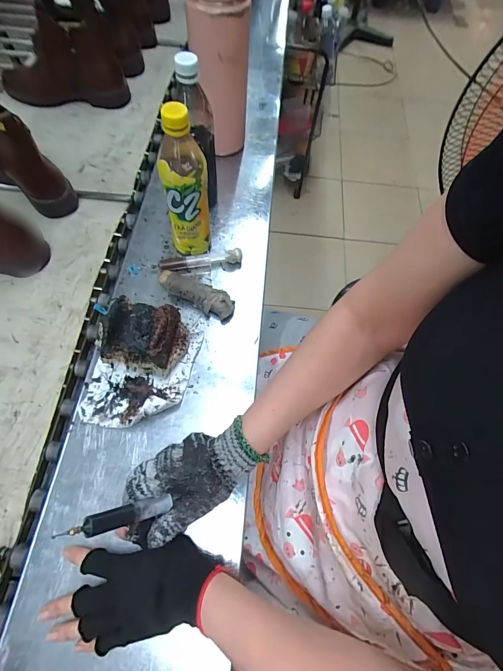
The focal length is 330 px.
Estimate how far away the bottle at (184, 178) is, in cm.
46.1
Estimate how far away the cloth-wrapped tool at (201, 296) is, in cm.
50.1
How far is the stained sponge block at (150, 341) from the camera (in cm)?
43.0
